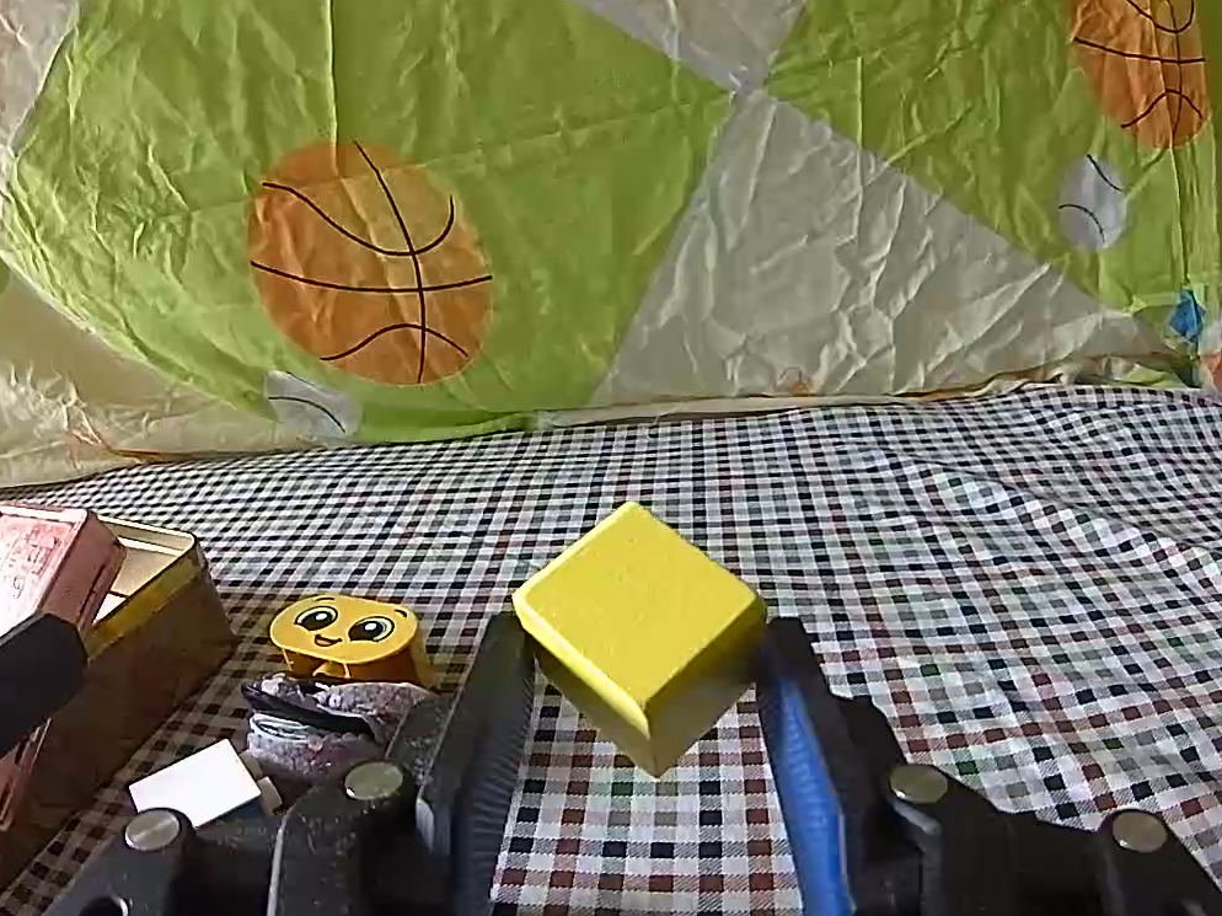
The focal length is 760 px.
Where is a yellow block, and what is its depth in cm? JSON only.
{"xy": [638, 630], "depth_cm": 10.2}
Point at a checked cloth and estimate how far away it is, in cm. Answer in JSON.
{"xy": [1124, 642], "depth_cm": 24.3}
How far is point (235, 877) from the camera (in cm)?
6.2
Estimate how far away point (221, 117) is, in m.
0.382
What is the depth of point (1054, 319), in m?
0.463
